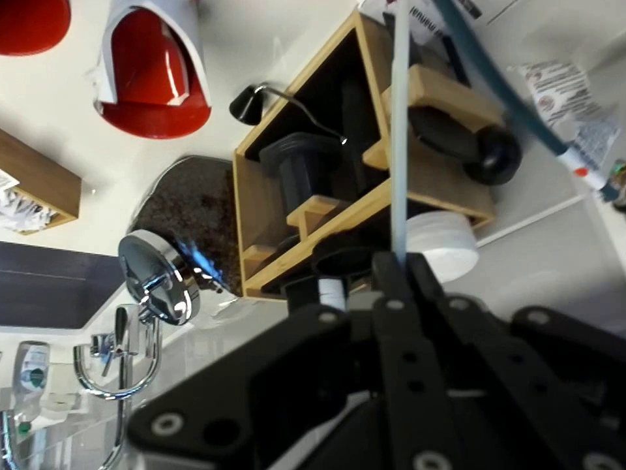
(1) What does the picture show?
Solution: A black gripper reaches over a cluttered counter with a wooden organizer, red-lined paper cups, coffee grounds and a chrome tap.
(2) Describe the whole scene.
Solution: A tilted view looks over a pale, cluttered counter with a wooden and black organizer in the middle. Red and white cup-like items lie at the top left, and a curved chrome tap is at the lower left. Black gripper parts fill the bottom, and small packets lie at the right.
(3) Which is the closer of the two, the white straw seen at (400, 144) or the spot at (105, 217)?
Solution: Closer: the white straw seen at (400, 144)
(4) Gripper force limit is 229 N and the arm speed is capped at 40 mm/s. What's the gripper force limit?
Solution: 229 N
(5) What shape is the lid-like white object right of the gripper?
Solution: Round, like a short cylinder
(6) Tell me the distance from the camera to the spot at (111, 307). (Unit: meters)
Solution: Looks like 1.148 m.
(7) Could you estimate how far the spot at (592, 337) is from the camera, in meters?
Solution: I'd say 0.113 m.
